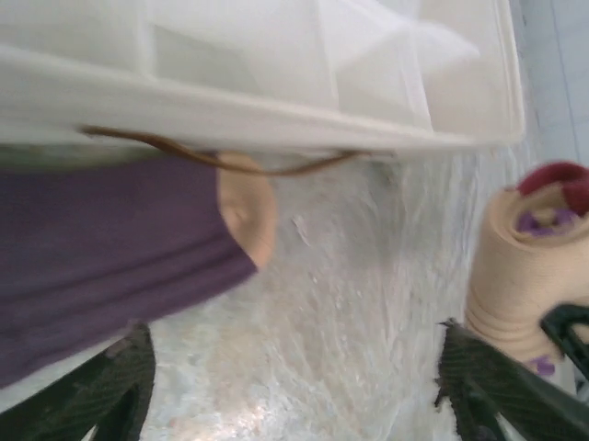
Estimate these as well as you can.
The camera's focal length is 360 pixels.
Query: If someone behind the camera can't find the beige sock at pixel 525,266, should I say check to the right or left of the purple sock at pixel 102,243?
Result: right
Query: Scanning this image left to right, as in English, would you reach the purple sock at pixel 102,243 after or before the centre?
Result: before
